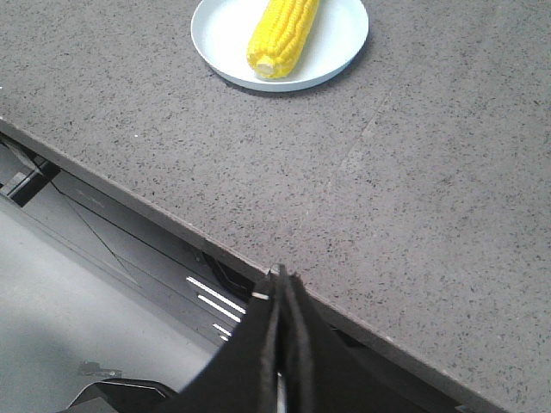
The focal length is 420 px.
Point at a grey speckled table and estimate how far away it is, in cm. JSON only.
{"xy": [413, 198], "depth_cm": 34.9}
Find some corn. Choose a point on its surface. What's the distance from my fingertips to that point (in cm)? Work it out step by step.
Where the fingertips would meet: pixel (283, 312), depth ≈ 11.7 cm
Corn: pixel (283, 35), depth ≈ 38.9 cm
Forward = object depth - fingertip depth = 38.9 - 11.7 = 27.2 cm
Right of the fingertips ≈ 0.7 cm
Down from the fingertips ≈ -17.9 cm
Straight-line distance = √(forward² + right² + down²) = √(27.2² + 0.7² + (-17.9)²) = 32.6 cm
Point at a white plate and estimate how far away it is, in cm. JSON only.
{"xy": [340, 39], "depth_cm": 44.8}
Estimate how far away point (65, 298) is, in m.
1.212
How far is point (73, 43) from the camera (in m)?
0.466
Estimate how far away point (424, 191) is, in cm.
35.3
